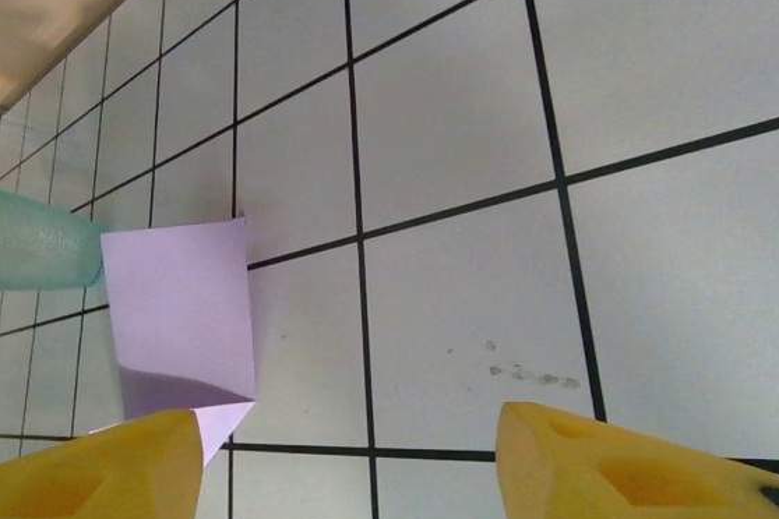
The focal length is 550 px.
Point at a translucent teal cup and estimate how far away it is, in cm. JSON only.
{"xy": [13, 243], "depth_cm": 38.5}
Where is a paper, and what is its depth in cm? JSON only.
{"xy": [176, 281], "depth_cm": 31.9}
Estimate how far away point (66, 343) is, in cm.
47.1
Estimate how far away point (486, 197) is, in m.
0.232
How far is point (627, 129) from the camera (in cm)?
20.0
